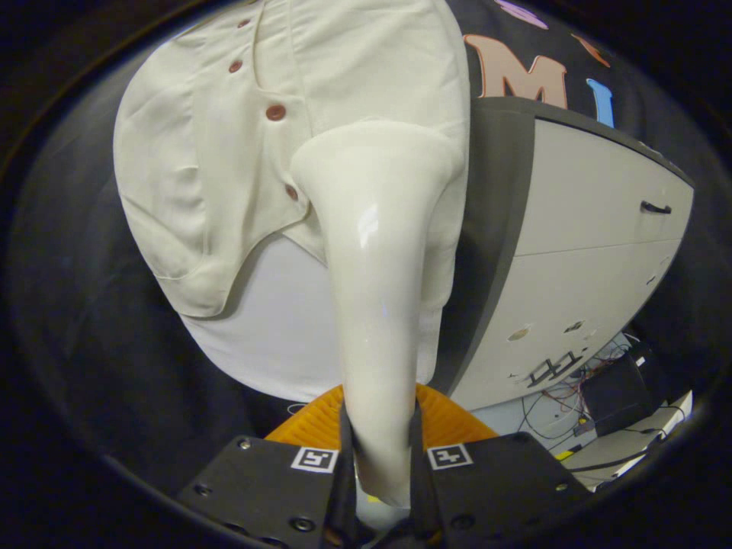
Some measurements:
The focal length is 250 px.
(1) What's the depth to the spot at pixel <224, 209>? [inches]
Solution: 7.1 inches
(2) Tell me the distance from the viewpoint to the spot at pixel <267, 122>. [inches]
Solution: 5.5 inches
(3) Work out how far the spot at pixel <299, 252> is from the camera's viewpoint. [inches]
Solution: 8.0 inches
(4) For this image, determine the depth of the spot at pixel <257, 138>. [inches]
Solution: 5.7 inches
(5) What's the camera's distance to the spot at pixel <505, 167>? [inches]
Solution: 5.9 inches
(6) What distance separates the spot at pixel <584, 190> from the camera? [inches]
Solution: 5.6 inches
